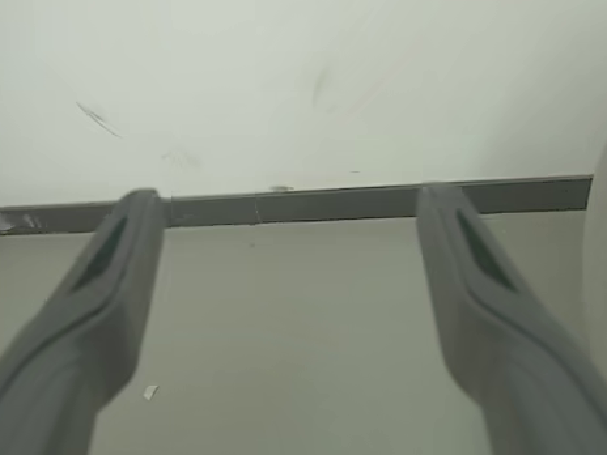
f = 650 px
**Can you tell me which is farther away, the surface at (208, 422) or the surface at (110, 115)?**
surface at (110, 115)

**Can you tell me which is farther away, the surface at (318, 388) or the surface at (58, 209)?**
surface at (58, 209)

**Find the real distance, not the image one, between the surface at (318, 388) and the surface at (208, 422). Measure in centimetres. Just the number.**
10.1

**Let me know the depth of the surface at (386, 59). Measure in centimetres. Just the number.**
59.0

**What is the distance between the camera and the surface at (502, 143)? Measure in centimetres. Just the number.**
64.0

**distance from camera to the surface at (556, 286)? Measure in centimetres. Just the number.**
61.6

